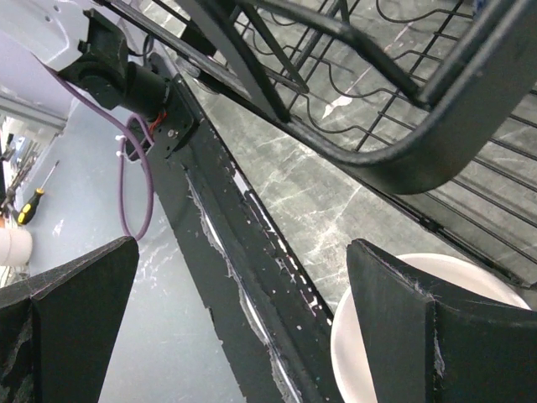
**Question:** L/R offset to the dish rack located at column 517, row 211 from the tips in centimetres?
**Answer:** 17.8 to the right

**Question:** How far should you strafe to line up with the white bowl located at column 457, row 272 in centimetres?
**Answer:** 11.7 to the right

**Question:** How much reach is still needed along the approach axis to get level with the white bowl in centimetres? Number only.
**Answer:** 1.6

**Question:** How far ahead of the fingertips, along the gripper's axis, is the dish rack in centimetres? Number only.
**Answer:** 6.6

